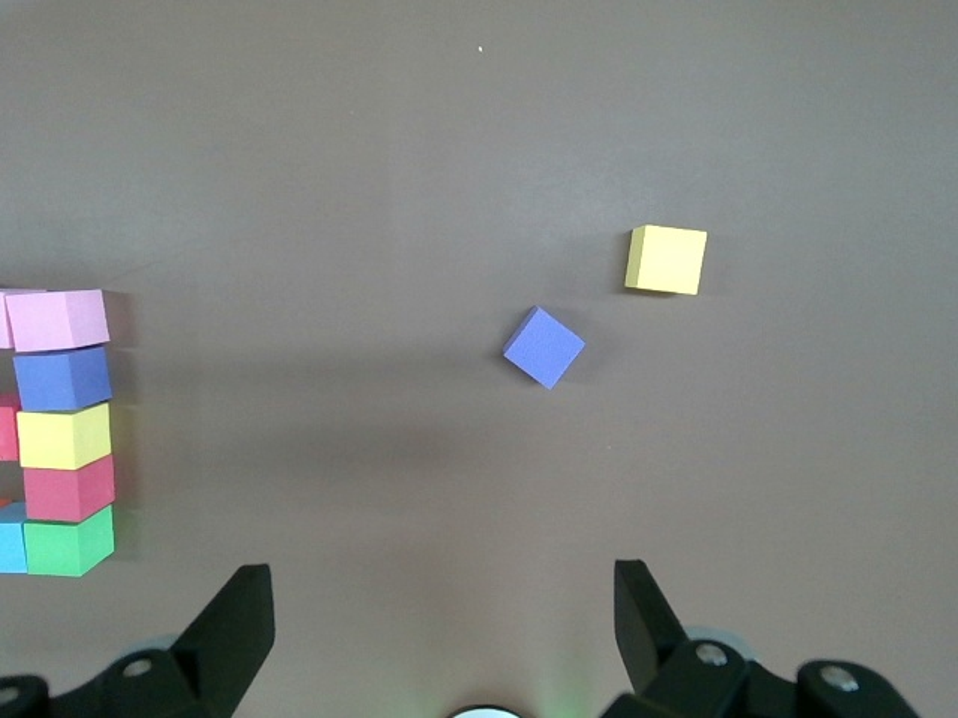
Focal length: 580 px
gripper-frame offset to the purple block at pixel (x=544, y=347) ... 7.7 cm to the right, 2.4 cm up, 42.6 cm forward.
